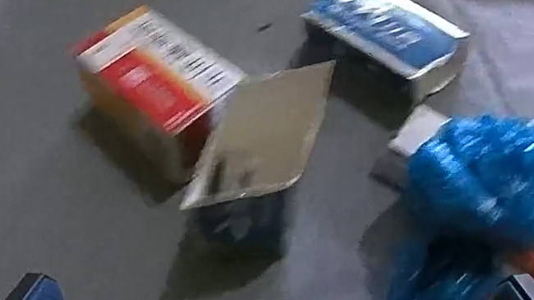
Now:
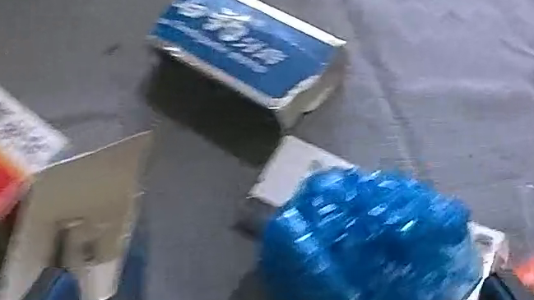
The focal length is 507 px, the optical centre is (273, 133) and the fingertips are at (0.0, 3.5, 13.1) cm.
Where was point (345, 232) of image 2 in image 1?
[481, 153]
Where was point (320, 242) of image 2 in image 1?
[461, 162]
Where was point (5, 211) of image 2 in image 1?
[186, 126]
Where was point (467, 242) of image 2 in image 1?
out of view
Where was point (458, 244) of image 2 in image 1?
out of view
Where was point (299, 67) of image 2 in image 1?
[431, 49]
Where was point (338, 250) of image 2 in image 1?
[475, 166]
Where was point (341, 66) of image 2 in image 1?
[461, 57]
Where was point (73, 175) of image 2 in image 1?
[265, 90]
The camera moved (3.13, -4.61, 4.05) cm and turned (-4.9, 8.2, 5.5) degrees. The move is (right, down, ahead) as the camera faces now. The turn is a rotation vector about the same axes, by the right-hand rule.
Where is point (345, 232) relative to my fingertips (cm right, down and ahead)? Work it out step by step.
In image 1: (481, 153)
Lens distortion: noticeable, but triangulation still works here
Without the rotation = (481, 153) rotated by (4.9, -8.2, -5.5) degrees = (400, 94)
Shift in y = 94 - 232 = -138 px
Pixels from centre = 94 - 133 = -39 px
Depth = (focal length * move down - pixels from centre * move ahead) / shift = (507 * (-4.61) - (-39) * 4.05) / (-138) = (-2337.27 - (-157.95)) / (-138) = -2179.32 / (-138) = 15.8 cm
Right of the camera = (x - centre x) * depth / focal length = (345 - 273) * 15.8 / 507 = 2.2 cm
Down from the camera = (y - centre y) * depth / focal length = (232 - 133) * 15.8 / 507 = 3.1 cm
Offset = (right, down, depth) - fingertips = (2.2, 3.1, 15.8) - (0.0, 3.5, 13.1) = (2.2, -0.4, 2.7) cm
Between the fingers? no
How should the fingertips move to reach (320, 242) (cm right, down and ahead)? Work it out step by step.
In image 1: (461, 162)
Lens distortion: small
Without the rotation = (461, 162) rotated by (4.9, -8.2, -5.5) degrees = (382, 104)
Shift in y = 104 - 242 = -138 px
Pixels from centre = 104 - 133 = -29 px
Depth = (focal length * move down - pixels from centre * move ahead) / shift = (507 * (-4.61) - (-29) * 4.05) / (-138) = (-2337.27 - (-117.45)) / (-138) = -2219.82 / (-138) = 16.1 cm
Right of the camera = (x - centre x) * depth / focal length = (320 - 273) * 16.1 / 507 = 1.5 cm
Down from the camera = (y - centre y) * depth / focal length = (242 - 133) * 16.1 / 507 = 3.5 cm
Offset = (right, down, depth) - fingertips = (1.5, 3.5, 16.1) - (0.0, 3.5, 13.1) = (1.5, 0.0, 3.0) cm
Between the fingers? no
